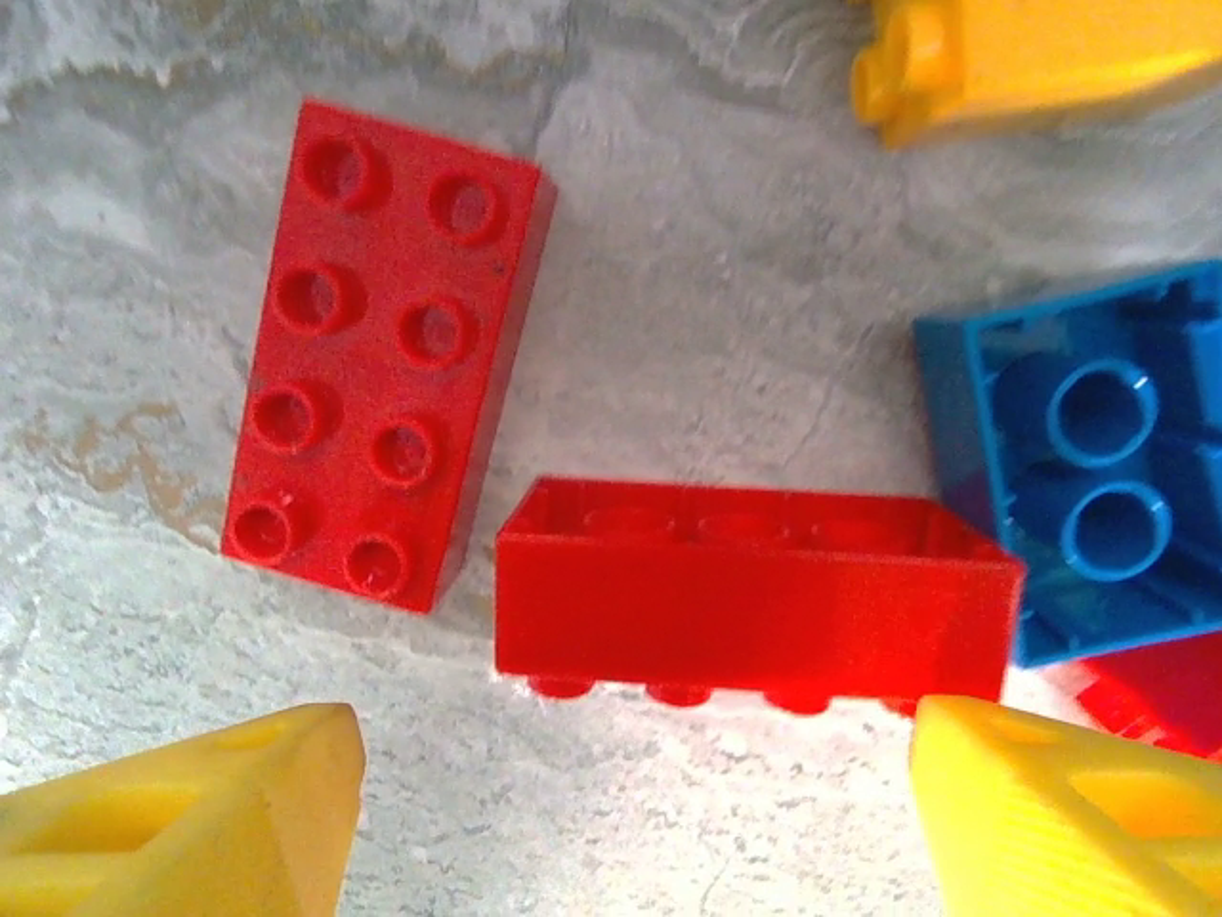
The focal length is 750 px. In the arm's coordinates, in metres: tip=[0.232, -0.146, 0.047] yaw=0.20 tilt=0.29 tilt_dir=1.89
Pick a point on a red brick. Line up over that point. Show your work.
Red brick: pixel (755, 608)
Spot straight below the gripper: (637, 636)
Offset right in the image ≈ 0.016 m
Offset up in the image ≈ 0.017 m
Image right, in the arm's axes = (cos(yaw), sin(yaw)) = (cos(0.20), sin(0.20)) = (0.980, 0.199)
Image up, in the arm's axes = (-sin(yaw), cos(yaw)) = (-0.199, 0.980)
Move = offset right × image right + offset up × image up = 0.016 × (0.980, 0.199) + 0.017 × (-0.199, 0.980) = (0.012, 0.020) m
New position = tip + move = (0.232, -0.146) + (0.012, 0.020) = (0.244, -0.126) m
Length of the move = √(0.012² + 0.020²) = 0.023 m
Already lined up (within 0.02 m)? 0.023 ≥ 0.02, so no
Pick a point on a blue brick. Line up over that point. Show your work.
Blue brick: pixel (1098, 478)
Spot straight below the gripper: (637, 636)
Offset right in the image ≈ 0.062 m
Offset up in the image ≈ 0.030 m
Image right, in the arm's axes = (cos(yaw), sin(yaw)) = (cos(0.20), sin(0.20)) = (0.980, 0.199)
Image up, in the arm's axes = (-sin(yaw), cos(yaw)) = (-0.199, 0.980)
Move = offset right × image right + offset up × image up = 0.062 × (0.980, 0.199) + 0.030 × (-0.199, 0.980) = (0.055, 0.042) m
New position = tip + move = (0.232, -0.146) + (0.055, 0.042) = (0.287, -0.104) m
Length of the move = √(0.055² + 0.042²) = 0.069 m
Already lined up (within 0.02 m)? 0.069 ≥ 0.02, so no
